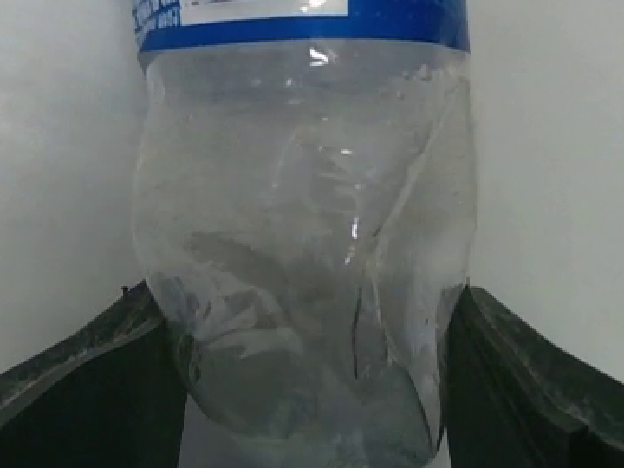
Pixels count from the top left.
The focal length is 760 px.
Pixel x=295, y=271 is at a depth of 11.0 cm.
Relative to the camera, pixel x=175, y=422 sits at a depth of 13.1 cm.
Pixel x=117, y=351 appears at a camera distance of 10.1 cm.
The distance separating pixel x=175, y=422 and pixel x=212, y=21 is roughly 6.8 cm.
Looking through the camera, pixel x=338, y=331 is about 11.1 cm away.
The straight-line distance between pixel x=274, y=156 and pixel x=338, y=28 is 2.0 cm.
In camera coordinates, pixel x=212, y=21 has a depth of 10.7 cm.
